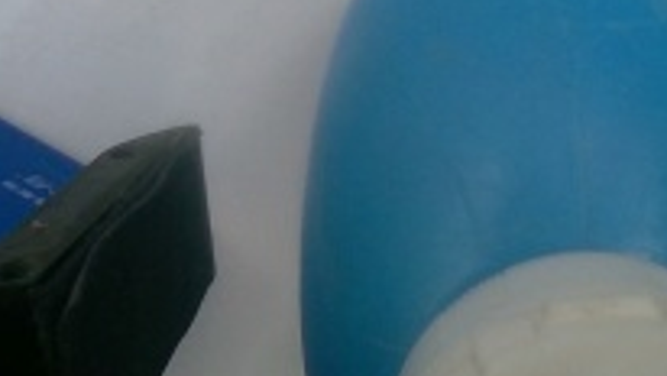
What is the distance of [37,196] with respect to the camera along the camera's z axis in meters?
0.21

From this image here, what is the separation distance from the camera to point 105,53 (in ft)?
0.77

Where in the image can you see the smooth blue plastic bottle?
(539,147)

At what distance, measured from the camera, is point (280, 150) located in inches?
9.31

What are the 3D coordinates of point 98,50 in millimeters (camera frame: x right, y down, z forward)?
(-75, -45, 235)

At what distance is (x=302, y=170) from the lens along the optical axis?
9.35 inches

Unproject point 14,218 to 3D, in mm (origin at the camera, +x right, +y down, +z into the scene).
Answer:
(-83, 7, 199)

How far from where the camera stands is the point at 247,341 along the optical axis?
0.26m

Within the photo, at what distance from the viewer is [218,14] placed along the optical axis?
227 millimetres

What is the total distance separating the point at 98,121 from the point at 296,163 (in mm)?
66

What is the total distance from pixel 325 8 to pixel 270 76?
28 millimetres

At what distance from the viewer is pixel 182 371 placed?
26.2cm

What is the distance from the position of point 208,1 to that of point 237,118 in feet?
0.13

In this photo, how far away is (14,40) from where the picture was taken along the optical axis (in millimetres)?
237

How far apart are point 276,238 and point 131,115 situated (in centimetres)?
6.3
